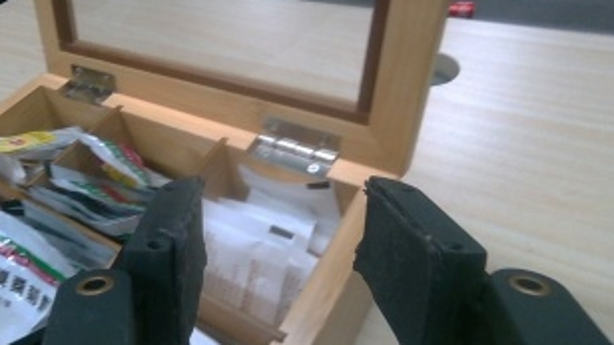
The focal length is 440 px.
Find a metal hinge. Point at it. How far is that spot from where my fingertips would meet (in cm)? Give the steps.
Where the fingertips would meet: pixel (278, 204), depth ≈ 11.2 cm
Metal hinge: pixel (296, 146), depth ≈ 19.3 cm
Forward = object depth - fingertip depth = 19.3 - 11.2 = 8.1 cm
Right of the fingertips ≈ 1.4 cm
Down from the fingertips ≈ -2.1 cm
Straight-line distance = √(forward² + right² + down²) = √(8.1² + 1.4² + (-2.1)²) = 8.5 cm
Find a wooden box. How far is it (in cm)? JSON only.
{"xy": [220, 90], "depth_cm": 20.6}
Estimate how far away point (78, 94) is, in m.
0.253
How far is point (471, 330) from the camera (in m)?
0.070
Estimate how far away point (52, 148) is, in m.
0.234
